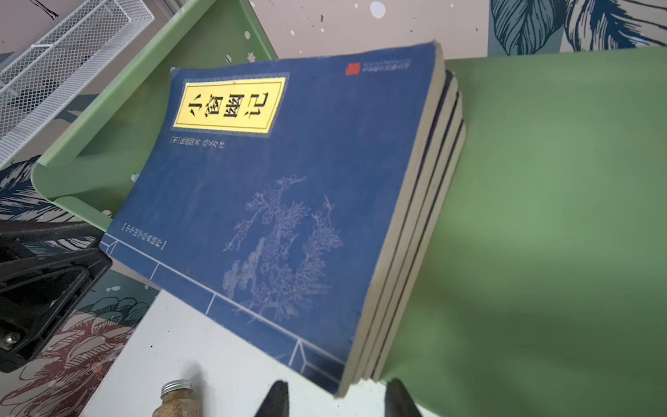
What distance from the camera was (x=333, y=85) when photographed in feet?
0.47

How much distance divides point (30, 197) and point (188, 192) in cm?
51.7

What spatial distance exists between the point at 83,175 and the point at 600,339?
0.896ft

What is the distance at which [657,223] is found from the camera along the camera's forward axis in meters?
0.12

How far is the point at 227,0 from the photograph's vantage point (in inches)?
9.66

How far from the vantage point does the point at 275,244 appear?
128 millimetres

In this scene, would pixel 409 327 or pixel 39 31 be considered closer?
pixel 409 327

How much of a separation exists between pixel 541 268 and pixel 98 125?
250 mm

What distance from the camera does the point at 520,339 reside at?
11.3cm

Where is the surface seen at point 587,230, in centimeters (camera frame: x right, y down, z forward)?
(10.8, 0.9, 12.5)

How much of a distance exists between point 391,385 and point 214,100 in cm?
17.4

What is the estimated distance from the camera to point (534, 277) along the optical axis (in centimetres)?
12.3

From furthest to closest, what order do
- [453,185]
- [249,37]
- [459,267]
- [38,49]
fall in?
[38,49], [249,37], [453,185], [459,267]

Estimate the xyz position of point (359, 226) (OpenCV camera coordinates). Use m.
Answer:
(0.010, 0.007, 0.113)

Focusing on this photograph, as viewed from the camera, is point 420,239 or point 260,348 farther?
point 420,239

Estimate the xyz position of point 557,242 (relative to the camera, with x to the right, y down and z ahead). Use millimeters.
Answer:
(97, 14, 127)

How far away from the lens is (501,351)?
0.370 feet

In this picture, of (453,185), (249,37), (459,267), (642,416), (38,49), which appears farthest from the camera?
(38,49)

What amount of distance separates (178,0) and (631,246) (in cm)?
73.8

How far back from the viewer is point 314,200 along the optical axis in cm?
12.7

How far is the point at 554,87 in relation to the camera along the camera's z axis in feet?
0.55

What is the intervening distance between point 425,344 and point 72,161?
0.719 feet

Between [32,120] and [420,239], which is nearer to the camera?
[420,239]
